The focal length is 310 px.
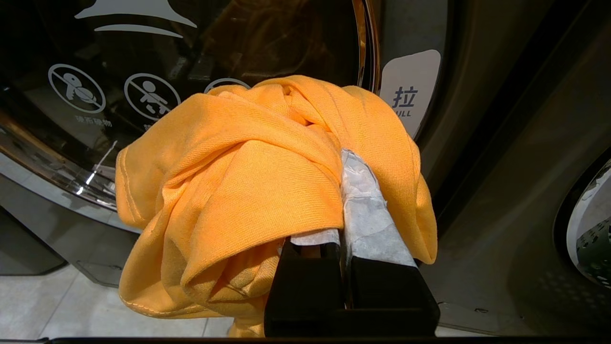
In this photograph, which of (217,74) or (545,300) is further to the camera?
(545,300)

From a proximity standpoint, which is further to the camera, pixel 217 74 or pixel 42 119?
pixel 42 119

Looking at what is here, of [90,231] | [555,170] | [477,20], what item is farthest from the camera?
[90,231]

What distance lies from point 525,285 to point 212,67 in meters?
0.558

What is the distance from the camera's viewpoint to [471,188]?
15.57 inches

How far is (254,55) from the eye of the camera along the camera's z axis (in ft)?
0.873

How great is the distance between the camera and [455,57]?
0.837ft

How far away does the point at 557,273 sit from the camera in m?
0.447

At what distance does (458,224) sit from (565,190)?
5.33 inches

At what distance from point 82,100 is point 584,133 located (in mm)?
479

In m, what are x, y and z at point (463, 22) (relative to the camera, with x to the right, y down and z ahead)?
(0.119, -0.111, 0.233)

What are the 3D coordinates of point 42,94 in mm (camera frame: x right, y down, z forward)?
(-260, -74, 307)

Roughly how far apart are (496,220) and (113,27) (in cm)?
46.5

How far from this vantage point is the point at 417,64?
258mm

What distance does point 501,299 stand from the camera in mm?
540

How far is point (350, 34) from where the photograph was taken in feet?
0.803

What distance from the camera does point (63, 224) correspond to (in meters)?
0.482

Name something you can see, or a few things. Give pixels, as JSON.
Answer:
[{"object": "orange garment", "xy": [238, 191]}]
